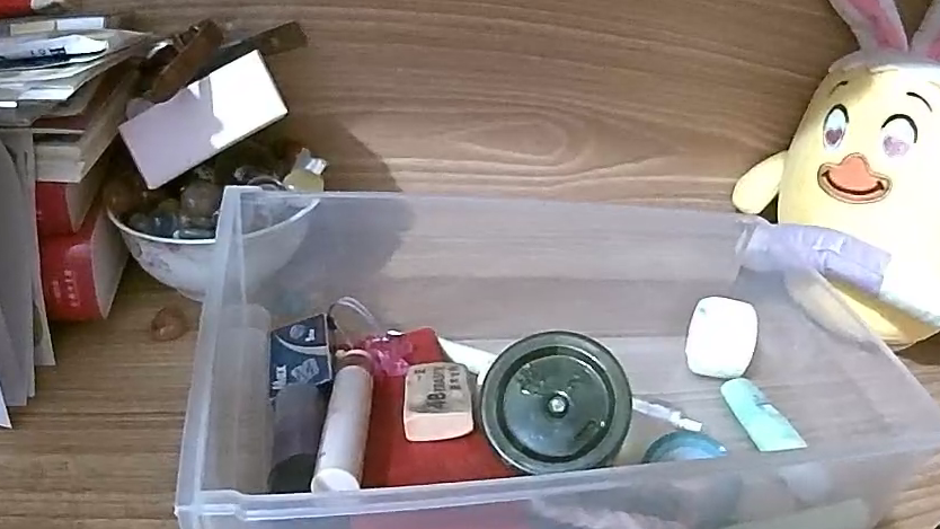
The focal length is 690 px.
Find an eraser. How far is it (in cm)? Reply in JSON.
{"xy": [724, 325], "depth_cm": 31.7}
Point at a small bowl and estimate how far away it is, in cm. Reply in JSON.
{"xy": [179, 263], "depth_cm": 28.6}
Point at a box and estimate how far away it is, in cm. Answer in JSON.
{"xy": [486, 274], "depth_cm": 31.3}
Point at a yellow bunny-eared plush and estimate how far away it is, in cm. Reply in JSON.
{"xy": [899, 151], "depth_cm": 31.5}
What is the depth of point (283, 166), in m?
0.328
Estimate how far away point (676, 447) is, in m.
0.253
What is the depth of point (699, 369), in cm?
32.8
